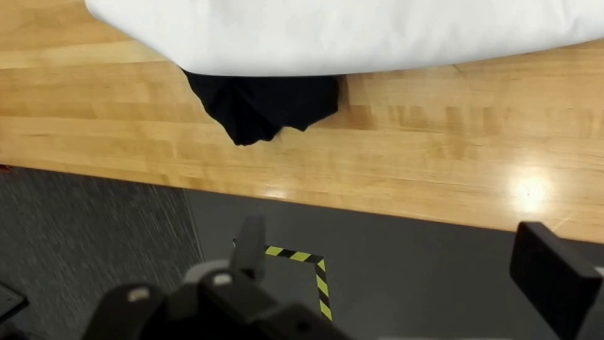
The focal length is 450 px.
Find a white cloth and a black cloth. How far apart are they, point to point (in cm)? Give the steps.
White cloth: at (345, 20), depth: about 36.8 cm
Black cloth: at (270, 108), depth: about 45.1 cm
Difference in the image plane: about 8.8 cm
Depth difference = 45.1 - 36.8 = 8.3 cm
Straight-line distance = sqrt(difference in the image plane^2 + depth difference^2) = sqrt(8.8^2 + 8.3^2) = 12.1 cm
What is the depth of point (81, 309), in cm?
313.7
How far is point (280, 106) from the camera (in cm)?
44.5
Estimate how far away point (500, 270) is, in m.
1.49
